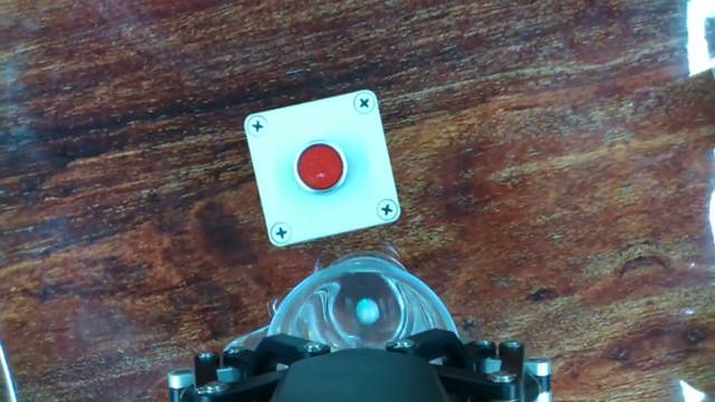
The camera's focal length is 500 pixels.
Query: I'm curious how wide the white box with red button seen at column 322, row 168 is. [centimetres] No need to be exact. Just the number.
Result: 7
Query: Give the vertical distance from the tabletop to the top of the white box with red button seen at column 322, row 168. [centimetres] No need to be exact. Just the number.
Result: 10
